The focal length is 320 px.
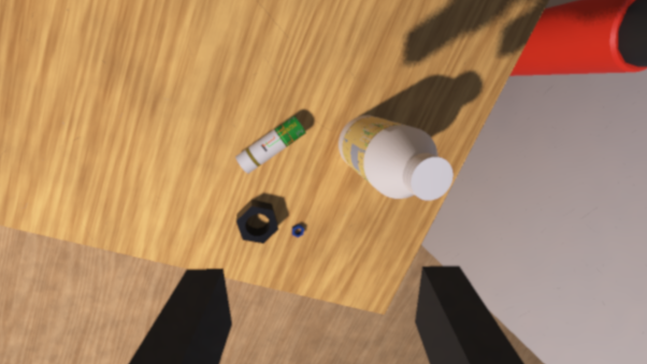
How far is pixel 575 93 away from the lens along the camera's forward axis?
0.595 metres

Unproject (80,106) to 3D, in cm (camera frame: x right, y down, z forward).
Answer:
(-21.5, -6.6, 27.6)

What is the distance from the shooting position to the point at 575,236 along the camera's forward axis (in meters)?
0.513

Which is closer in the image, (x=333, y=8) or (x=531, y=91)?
(x=333, y=8)

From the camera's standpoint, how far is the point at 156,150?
11.80 inches

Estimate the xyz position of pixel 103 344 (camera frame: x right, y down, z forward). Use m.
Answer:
(-0.766, 0.566, 1.081)

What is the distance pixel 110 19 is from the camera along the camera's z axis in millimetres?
263

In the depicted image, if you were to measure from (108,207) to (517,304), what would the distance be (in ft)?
2.097

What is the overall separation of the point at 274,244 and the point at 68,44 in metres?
0.260

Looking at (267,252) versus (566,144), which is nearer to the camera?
(267,252)

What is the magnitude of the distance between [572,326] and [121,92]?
65.5cm

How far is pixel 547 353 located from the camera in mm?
493

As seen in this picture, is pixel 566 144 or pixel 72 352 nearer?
pixel 566 144

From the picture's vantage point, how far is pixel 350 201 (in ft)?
1.172

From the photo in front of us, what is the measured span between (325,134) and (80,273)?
1.079m

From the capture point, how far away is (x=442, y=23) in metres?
0.320

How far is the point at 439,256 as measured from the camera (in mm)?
779

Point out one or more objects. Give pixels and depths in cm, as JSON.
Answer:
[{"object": "battery", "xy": [270, 144], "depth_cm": 30.0}, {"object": "nut", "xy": [257, 232], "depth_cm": 33.3}, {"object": "bottle", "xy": [394, 158], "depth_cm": 22.9}]
